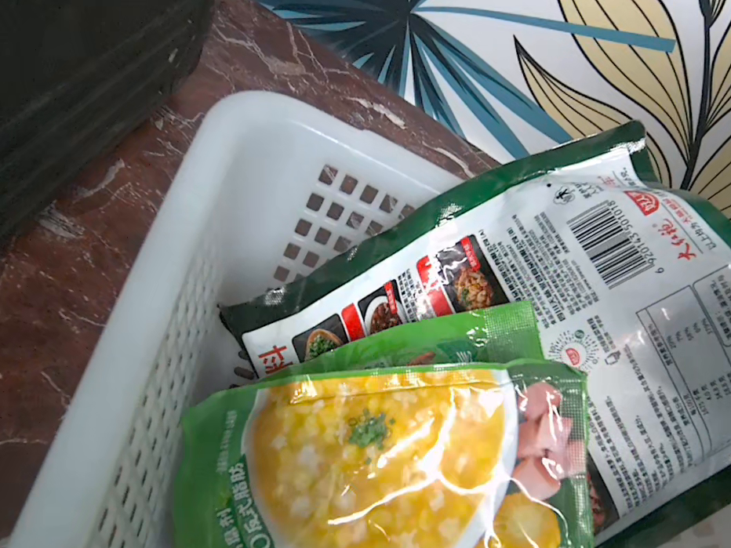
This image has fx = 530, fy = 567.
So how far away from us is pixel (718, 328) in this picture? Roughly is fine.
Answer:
about 0.21 m
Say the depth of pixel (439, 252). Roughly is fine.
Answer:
about 0.24 m
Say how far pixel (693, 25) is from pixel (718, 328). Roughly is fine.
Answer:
about 0.35 m
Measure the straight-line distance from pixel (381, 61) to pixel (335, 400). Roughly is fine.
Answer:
about 0.41 m
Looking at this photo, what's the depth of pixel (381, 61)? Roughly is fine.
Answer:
about 0.52 m
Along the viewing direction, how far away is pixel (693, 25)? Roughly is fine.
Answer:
about 0.46 m
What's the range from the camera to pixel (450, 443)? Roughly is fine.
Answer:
about 0.18 m
